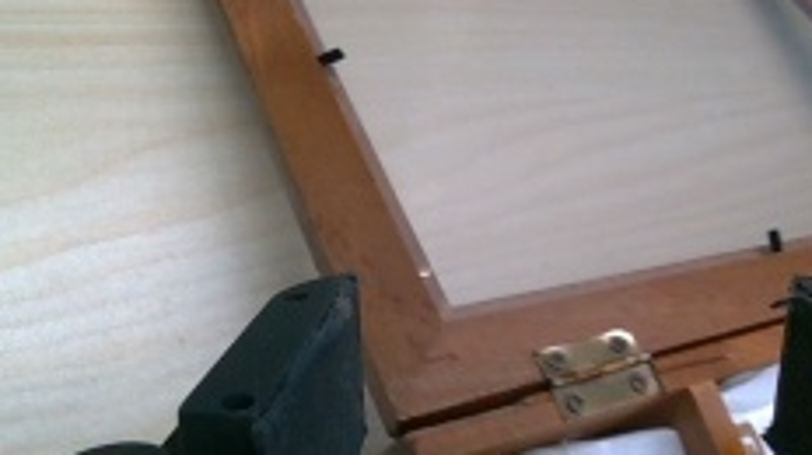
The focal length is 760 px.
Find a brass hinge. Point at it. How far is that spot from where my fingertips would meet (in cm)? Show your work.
Where the fingertips would meet: pixel (579, 337), depth ≈ 11.2 cm
Brass hinge: pixel (600, 376), depth ≈ 15.1 cm
Forward = object depth - fingertip depth = 15.1 - 11.2 = 3.9 cm
Right of the fingertips ≈ 0.8 cm
Down from the fingertips ≈ 1.0 cm
Distance = √(forward² + right² + down²) = √(3.9² + 0.8² + 1.0²) = 4.1 cm
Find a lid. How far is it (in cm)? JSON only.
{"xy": [607, 124], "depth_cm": 26.2}
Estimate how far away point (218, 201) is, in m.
0.191
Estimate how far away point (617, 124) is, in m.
0.264
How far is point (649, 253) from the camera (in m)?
0.241
